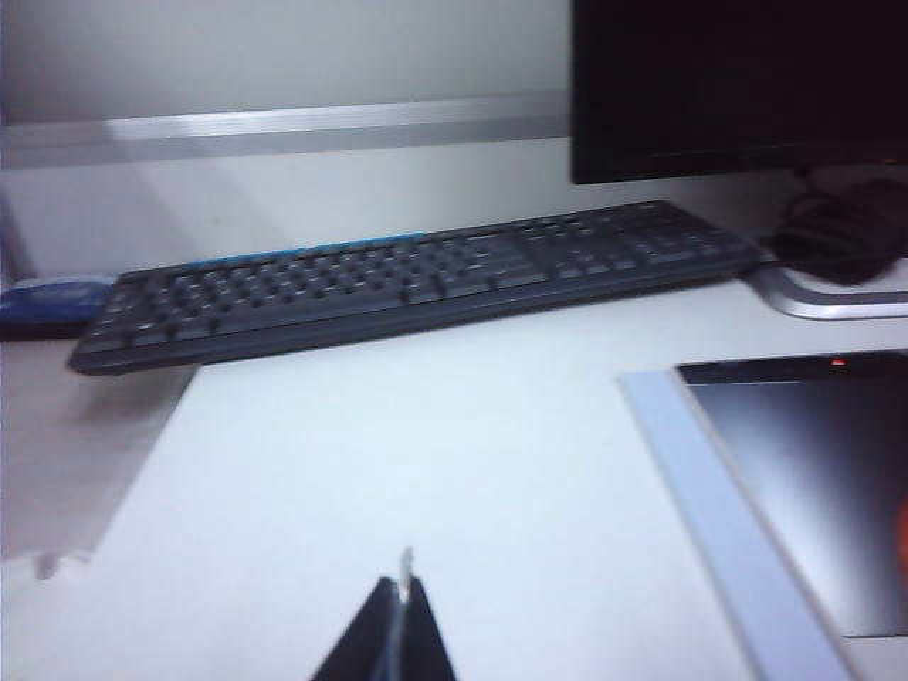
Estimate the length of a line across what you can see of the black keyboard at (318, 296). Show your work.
Physical span ~ 42.5 cm
Edges: (88, 328), (741, 240)
Apparent span = sqrt((741 - 88)**2 + (328 - 240)**2) = 659 px
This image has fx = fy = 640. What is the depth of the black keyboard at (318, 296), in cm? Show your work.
Depth = focal length * physical span / apparent span = 640 * 42.5 / 659 = 41.3 cm
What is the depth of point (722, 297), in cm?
43.1
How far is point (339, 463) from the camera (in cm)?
29.6
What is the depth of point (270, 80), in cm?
54.3
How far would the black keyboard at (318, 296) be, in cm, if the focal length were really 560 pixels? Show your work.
Depth = focal length * physical span / apparent span = 560 * 42.5 / 659 = 36.1 cm
